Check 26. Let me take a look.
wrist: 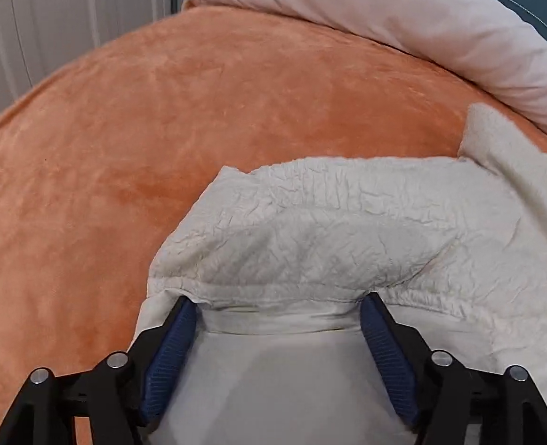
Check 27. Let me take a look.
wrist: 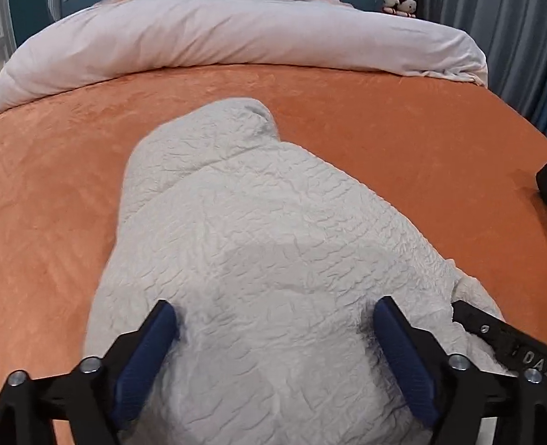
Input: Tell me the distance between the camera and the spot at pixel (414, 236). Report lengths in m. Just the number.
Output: 0.161
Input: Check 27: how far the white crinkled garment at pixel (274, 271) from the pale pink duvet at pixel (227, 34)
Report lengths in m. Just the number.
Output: 0.672
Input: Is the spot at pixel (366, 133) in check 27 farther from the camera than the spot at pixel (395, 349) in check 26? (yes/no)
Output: yes
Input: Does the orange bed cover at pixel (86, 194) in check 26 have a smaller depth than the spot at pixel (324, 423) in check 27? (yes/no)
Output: no
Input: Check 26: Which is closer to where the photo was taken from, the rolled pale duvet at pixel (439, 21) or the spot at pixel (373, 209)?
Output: spot at pixel (373, 209)
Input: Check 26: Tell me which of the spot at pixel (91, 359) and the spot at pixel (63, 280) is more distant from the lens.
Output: spot at pixel (63, 280)
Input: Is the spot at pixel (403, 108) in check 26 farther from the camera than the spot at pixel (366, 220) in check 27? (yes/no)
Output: yes
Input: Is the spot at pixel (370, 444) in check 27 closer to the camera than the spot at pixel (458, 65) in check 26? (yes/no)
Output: yes
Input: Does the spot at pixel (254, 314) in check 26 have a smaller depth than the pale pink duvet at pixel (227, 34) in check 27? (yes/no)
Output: yes
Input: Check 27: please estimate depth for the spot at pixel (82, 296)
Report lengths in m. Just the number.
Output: 0.222
